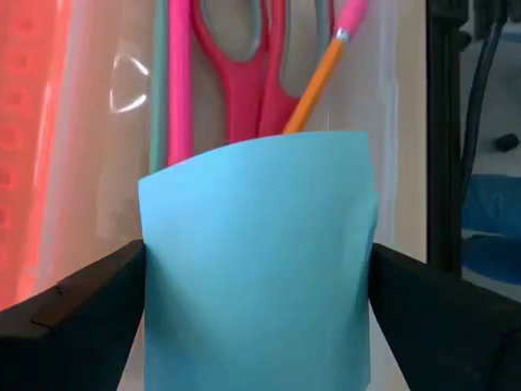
Does the red-handled scissors fail to be farther from the lens than the light-blue notepad?

no

Using a camera frame where z increases straight out from the lens, is the z value of the red-handled scissors smaller than that of the light-blue notepad?

no

